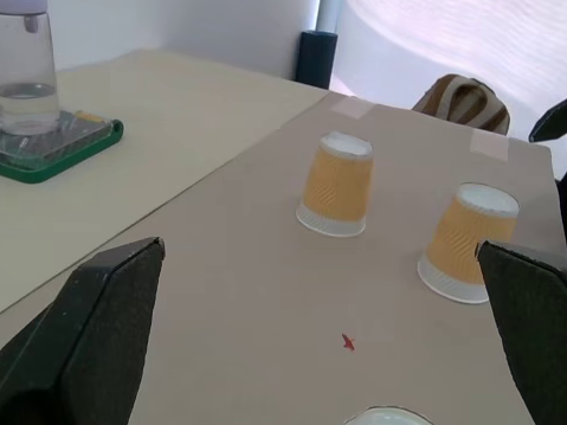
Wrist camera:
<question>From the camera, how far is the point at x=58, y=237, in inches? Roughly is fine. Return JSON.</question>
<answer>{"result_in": 16}</answer>
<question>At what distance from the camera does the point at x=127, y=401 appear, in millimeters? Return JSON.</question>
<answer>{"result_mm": 80}</answer>
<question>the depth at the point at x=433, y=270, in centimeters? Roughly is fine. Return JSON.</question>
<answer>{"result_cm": 41}</answer>
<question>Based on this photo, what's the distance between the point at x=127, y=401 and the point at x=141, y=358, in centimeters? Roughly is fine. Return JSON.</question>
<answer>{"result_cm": 1}</answer>
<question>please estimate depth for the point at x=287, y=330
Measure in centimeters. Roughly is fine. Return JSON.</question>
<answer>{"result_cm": 34}</answer>
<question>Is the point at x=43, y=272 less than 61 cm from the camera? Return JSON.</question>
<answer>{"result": true}</answer>
